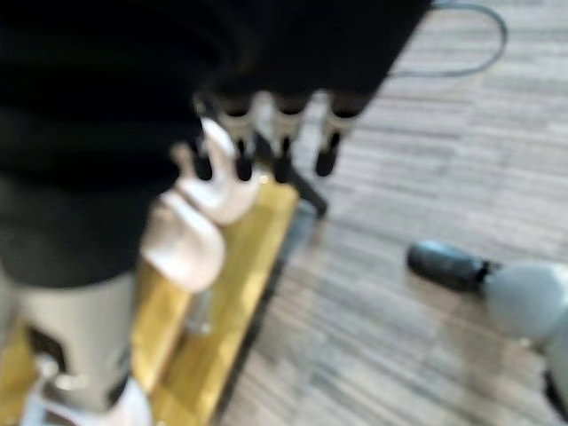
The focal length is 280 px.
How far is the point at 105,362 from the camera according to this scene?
0.421 feet

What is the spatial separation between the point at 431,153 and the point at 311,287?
35.5cm

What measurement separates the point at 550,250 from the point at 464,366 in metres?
0.227

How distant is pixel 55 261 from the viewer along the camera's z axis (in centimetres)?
7.9

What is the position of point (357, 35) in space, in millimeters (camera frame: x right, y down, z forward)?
(21, -47, 69)

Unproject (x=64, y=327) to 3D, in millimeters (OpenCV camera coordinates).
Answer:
(-76, 37, 103)

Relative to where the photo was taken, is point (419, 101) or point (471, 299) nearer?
point (471, 299)

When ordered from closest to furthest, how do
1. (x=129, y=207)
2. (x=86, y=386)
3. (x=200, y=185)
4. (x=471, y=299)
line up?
(x=129, y=207), (x=86, y=386), (x=200, y=185), (x=471, y=299)

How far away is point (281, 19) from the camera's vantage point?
62mm

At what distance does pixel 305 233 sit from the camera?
24.61 inches

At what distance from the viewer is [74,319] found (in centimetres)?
10.1

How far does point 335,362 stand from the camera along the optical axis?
0.538m

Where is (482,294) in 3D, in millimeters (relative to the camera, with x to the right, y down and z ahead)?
(348, 112, 463)

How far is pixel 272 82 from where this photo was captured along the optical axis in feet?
0.269

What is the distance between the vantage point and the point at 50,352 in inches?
4.47

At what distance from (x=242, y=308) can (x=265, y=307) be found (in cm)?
11.1

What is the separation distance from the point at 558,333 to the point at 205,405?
531 mm

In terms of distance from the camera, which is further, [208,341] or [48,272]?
[208,341]

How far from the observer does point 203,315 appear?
1.828 ft

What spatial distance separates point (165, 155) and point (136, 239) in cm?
3.0

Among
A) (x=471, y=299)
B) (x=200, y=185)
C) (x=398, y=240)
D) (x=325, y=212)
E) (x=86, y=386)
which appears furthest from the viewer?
(x=325, y=212)

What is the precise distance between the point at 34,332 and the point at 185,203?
0.258 meters
